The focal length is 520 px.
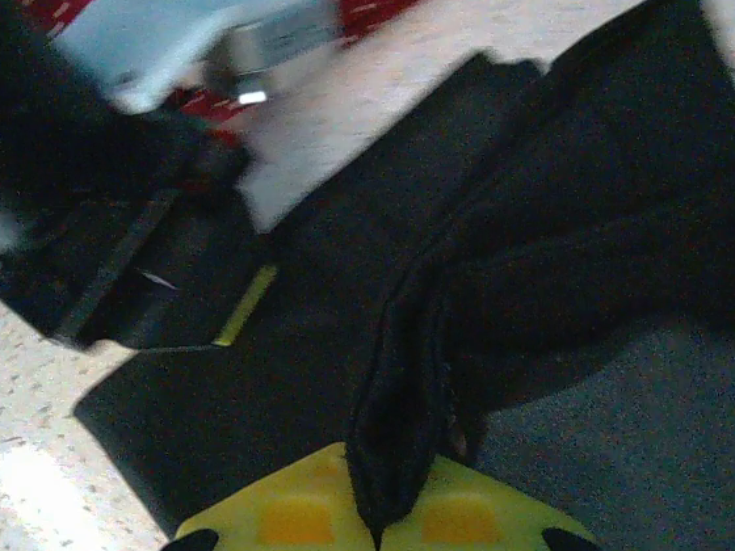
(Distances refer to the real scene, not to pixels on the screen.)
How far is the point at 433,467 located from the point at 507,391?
0.415ft

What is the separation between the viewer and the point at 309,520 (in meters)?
0.071

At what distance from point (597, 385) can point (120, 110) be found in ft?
0.614

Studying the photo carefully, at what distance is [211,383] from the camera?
20.4cm

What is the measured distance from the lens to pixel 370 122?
245mm

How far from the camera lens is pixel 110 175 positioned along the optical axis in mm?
128

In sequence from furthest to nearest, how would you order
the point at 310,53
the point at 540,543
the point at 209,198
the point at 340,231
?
the point at 340,231
the point at 310,53
the point at 209,198
the point at 540,543

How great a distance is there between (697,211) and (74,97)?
202mm

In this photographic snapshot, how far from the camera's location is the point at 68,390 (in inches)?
8.49

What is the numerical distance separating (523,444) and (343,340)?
0.080 metres

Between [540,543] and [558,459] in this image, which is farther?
[558,459]

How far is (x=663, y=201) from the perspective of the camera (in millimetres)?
188

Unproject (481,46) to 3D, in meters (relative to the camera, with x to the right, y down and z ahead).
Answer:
(0.056, -0.114, 0.255)

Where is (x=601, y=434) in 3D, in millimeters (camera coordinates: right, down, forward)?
(90, 61, 194)

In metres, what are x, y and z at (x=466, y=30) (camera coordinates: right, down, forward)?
(0.050, -0.123, 0.258)

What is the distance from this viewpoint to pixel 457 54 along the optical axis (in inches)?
10.01

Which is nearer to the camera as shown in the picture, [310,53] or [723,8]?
[310,53]

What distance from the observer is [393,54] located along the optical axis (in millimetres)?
254

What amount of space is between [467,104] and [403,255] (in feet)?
0.271

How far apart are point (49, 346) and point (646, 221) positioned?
0.247 metres

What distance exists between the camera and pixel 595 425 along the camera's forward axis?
0.639 feet

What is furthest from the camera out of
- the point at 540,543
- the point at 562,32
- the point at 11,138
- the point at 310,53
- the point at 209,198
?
the point at 562,32

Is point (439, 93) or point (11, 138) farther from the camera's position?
point (439, 93)
